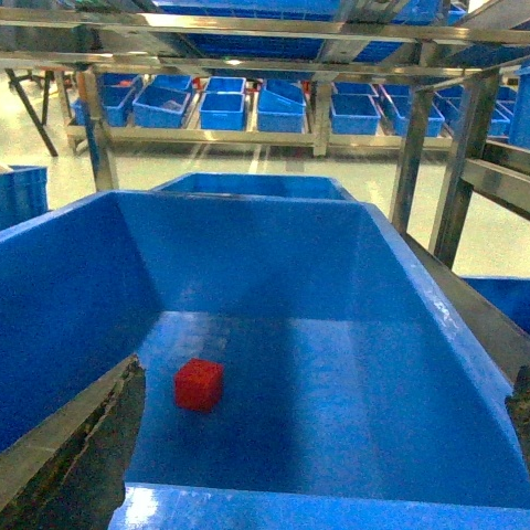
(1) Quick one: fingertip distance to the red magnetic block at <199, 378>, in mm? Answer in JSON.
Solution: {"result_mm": 339}
